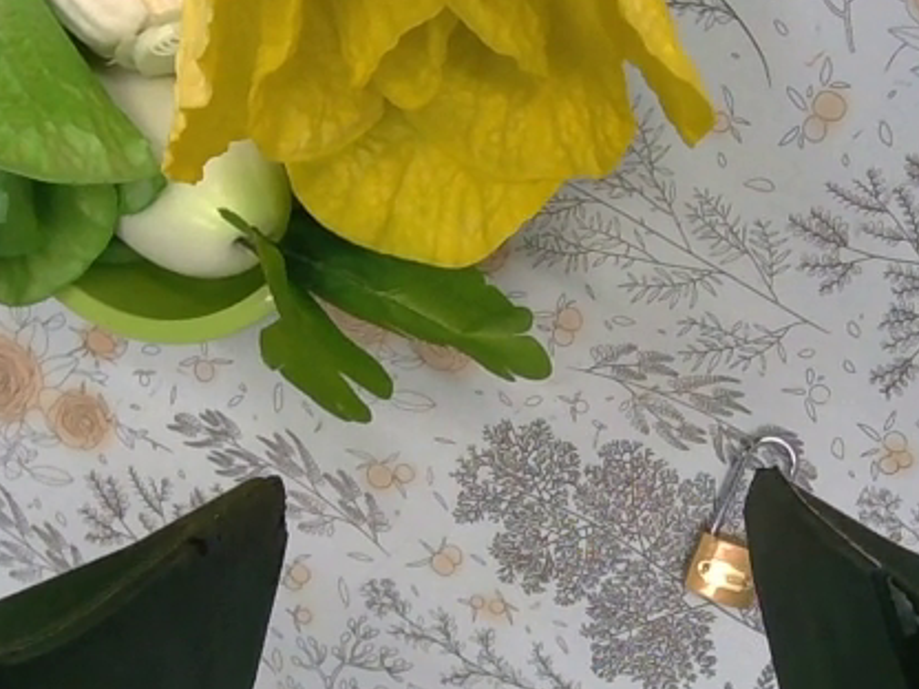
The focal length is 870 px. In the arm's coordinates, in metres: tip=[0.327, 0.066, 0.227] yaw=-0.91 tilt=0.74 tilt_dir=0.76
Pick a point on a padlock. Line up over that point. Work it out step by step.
Padlock: at (716, 573)
Where the gripper would land: (571, 359)
Error right in the picture ≈ 0.061 m
Error up in the picture ≈ -0.088 m
Picture right, in the arm's axes = (cos(yaw), sin(yaw)) = (cos(-0.91), sin(-0.91)) = (0.614, -0.790)
Picture up, in the arm's axes = (-sin(yaw), cos(yaw)) = (0.790, 0.614)
Move = error right × picture right + error up × picture up = 0.061 × (0.614, -0.790) + (-0.088) × (0.790, 0.614) = (-0.032, -0.102) m
Target = tip + move = (0.327, 0.066) + (-0.032, -0.102) = (0.295, -0.036) m
Distance to move = √((-0.032)² + (-0.102)²) = 0.107 m
Lined up before moving (within 0.02 m)? 0.107 ≥ 0.02, so no
